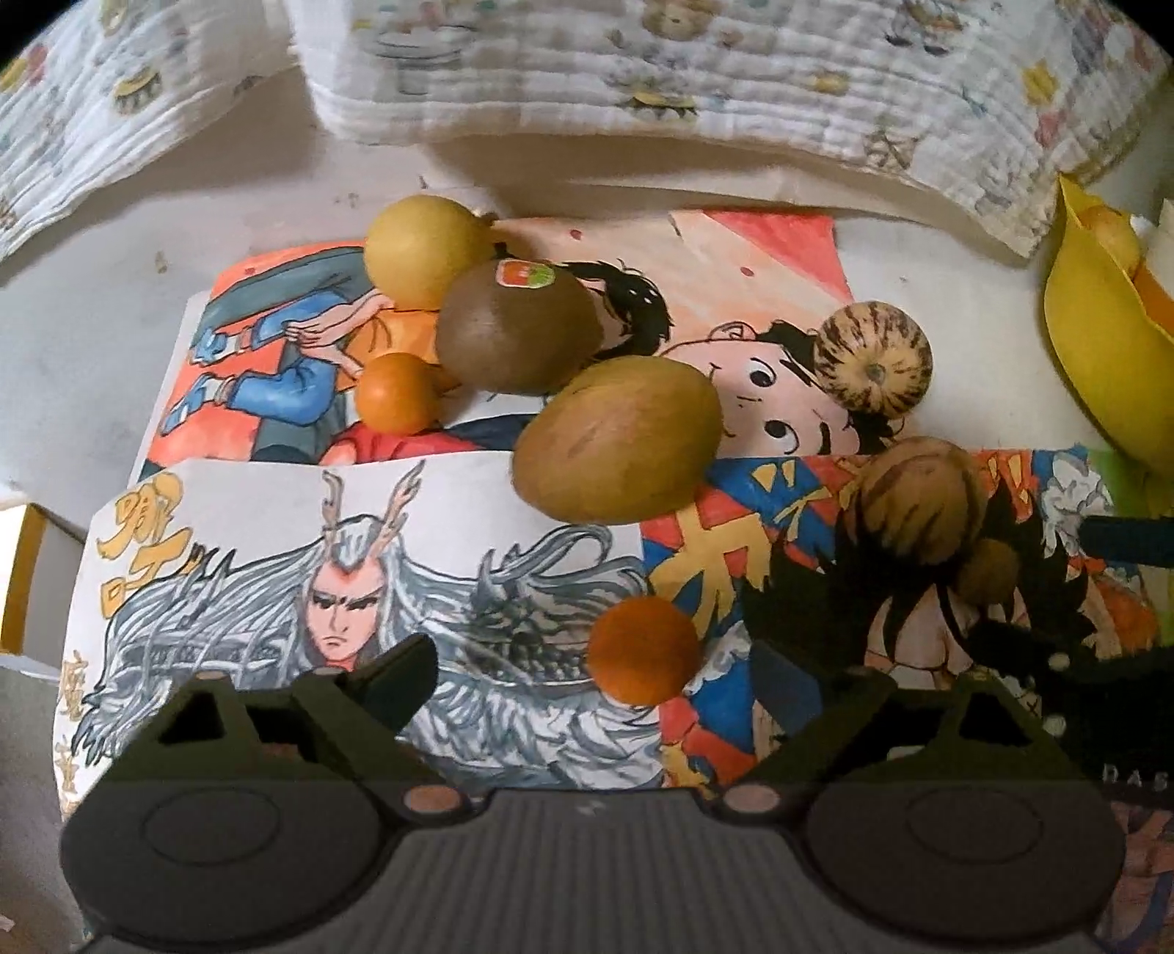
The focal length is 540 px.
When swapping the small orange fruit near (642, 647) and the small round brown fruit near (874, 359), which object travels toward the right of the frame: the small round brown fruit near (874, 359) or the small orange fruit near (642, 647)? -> The small orange fruit.
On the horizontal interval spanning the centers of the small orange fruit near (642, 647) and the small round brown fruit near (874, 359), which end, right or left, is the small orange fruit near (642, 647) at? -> Left.
